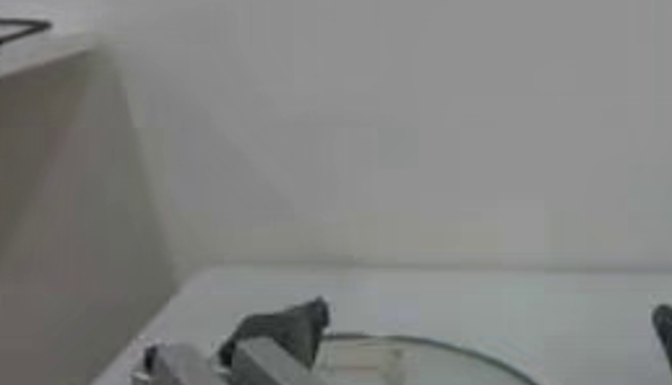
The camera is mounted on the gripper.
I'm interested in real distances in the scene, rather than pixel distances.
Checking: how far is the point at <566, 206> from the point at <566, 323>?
Roughly 11.8 cm.
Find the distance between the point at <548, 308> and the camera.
I'd estimate 64.4 cm.
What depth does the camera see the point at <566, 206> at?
70.0 cm or so.
